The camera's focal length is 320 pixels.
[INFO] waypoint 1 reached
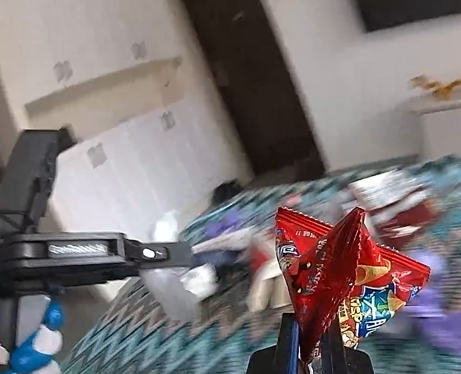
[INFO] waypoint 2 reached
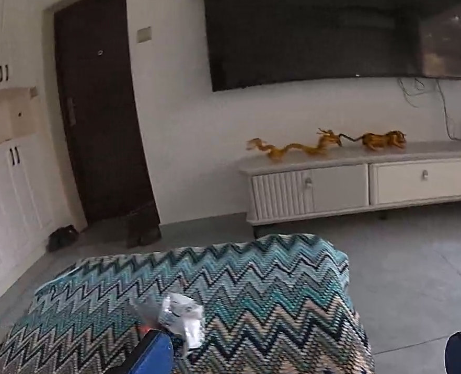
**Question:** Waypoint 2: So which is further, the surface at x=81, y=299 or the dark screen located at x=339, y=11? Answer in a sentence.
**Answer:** Looking at the surface at x=81, y=299 and the dark screen located at x=339, y=11, the one further back is the dark screen located at x=339, y=11.

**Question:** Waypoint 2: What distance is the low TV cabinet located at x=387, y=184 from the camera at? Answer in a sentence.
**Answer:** The distance between the lens and the low TV cabinet located at x=387, y=184 is 1.50 m.

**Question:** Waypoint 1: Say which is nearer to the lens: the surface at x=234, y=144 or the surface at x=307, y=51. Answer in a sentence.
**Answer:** Measured from the camera, the closer of the surface at x=234, y=144 and the surface at x=307, y=51 is the surface at x=307, y=51.

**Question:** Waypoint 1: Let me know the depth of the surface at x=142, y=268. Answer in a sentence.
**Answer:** The camera's distance to the surface at x=142, y=268 comes out to 0.21 m.

